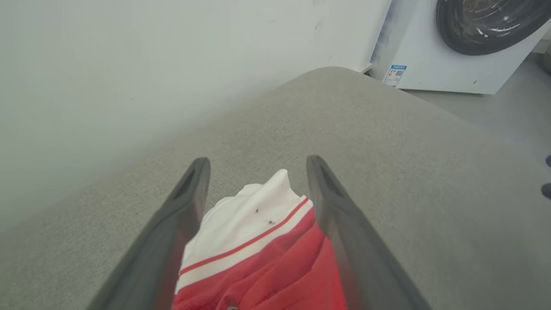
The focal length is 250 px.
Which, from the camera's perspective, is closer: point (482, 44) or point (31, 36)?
point (31, 36)

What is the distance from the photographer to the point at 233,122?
402 millimetres

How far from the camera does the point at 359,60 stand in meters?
1.042

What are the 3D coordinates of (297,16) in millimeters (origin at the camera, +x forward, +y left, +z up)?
(624, -57, 359)

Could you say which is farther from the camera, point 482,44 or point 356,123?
point 482,44

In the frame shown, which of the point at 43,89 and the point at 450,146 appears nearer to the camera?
the point at 43,89

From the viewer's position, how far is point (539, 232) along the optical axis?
1.038ft

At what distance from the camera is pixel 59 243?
24.2cm

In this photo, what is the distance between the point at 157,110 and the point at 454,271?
1.728 ft

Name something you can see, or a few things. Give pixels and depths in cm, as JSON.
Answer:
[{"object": "garment", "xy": [250, 254], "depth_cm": 21.3}, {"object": "washing machine", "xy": [449, 40], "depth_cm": 107.7}]

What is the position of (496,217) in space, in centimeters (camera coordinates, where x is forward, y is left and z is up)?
(32.4, -29.3, -8.3)

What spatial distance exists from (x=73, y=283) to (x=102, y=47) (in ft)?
1.054

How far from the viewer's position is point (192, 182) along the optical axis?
0.089 m

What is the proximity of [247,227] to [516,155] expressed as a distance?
0.481m

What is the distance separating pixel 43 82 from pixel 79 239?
0.790ft

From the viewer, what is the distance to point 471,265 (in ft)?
0.905

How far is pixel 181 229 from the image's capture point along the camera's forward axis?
2.99 inches

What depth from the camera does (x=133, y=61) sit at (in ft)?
1.296
